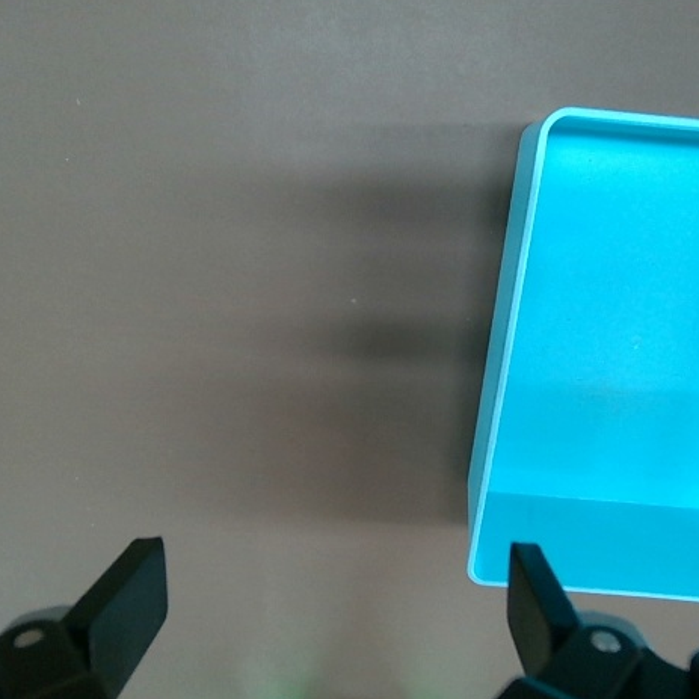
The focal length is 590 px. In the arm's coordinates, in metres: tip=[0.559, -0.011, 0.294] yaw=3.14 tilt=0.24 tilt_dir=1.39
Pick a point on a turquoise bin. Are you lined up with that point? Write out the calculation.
Turquoise bin: pixel (668, 434)
Where the gripper would land: (379, 287)
Offset right in the image ≈ 0.235 m
Offset up in the image ≈ -0.124 m
Image right, in the arm's axes = (cos(yaw), sin(yaw)) = (cos(3.14), sin(3.14)) = (-1.000, 0.002)
Image up, in the arm's axes = (-sin(yaw), cos(yaw)) = (-0.002, -1.000)
Move = offset right * image right + offset up * image up = 0.235 * (-1.000, 0.002) + (-0.124) * (-0.002, -1.000) = (-0.235, 0.124) m
New position = tip + move = (0.559, -0.011) + (-0.235, 0.124) = (0.324, 0.113) m
Distance to move = sqrt((-0.235)^2 + 0.124^2) = 0.266 m
Lined up (within 0.02 m)? 0.266 >= 0.02, so no
